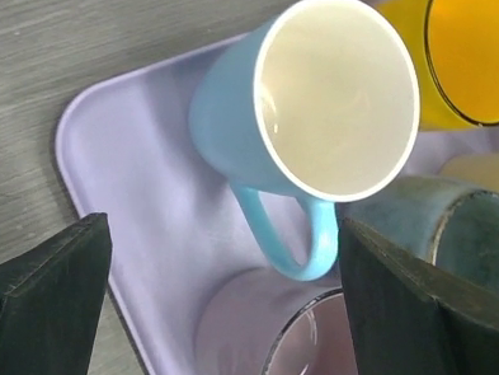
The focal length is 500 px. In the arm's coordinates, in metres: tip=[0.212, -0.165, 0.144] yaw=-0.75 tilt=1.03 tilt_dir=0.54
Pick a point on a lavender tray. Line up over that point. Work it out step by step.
Lavender tray: at (130, 163)
Spot straight below the gripper: (125, 217)
Error right in the image ≈ 0.001 m
Error up in the image ≈ 0.028 m
Image right, in the arm's axes = (cos(yaw), sin(yaw)) = (cos(-0.75), sin(-0.75)) = (0.732, -0.682)
Image up, in the arm's axes = (-sin(yaw), cos(yaw)) = (0.682, 0.732)
Move = error right × image right + error up × image up = 0.001 × (0.732, -0.682) + 0.028 × (0.682, 0.732) = (0.020, 0.020) m
Target = tip + move = (0.212, -0.165) + (0.020, 0.020) = (0.232, -0.145) m
Distance to move = √(0.020² + 0.020²) = 0.028 m
Lined up already (within 0.02 m)? 0.028 ≥ 0.02, so no
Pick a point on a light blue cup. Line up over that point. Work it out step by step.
Light blue cup: at (304, 109)
Spot straight below the gripper: (125, 217)
Error right in the image ≈ 0.086 m
Error up in the image ≈ 0.059 m
Image right, in the arm's axes = (cos(yaw), sin(yaw)) = (cos(-0.75), sin(-0.75)) = (0.732, -0.682)
Image up, in the arm's axes = (-sin(yaw), cos(yaw)) = (0.682, 0.732)
Move = error right × image right + error up × image up = 0.086 × (0.732, -0.682) + 0.059 × (0.682, 0.732) = (0.103, -0.015) m
Target = tip + move = (0.212, -0.165) + (0.103, -0.015) = (0.315, -0.180) m
Distance to move = √(0.103² + (-0.015)²) = 0.104 m
Lined up already (within 0.02 m)? 0.104 ≥ 0.02, so no
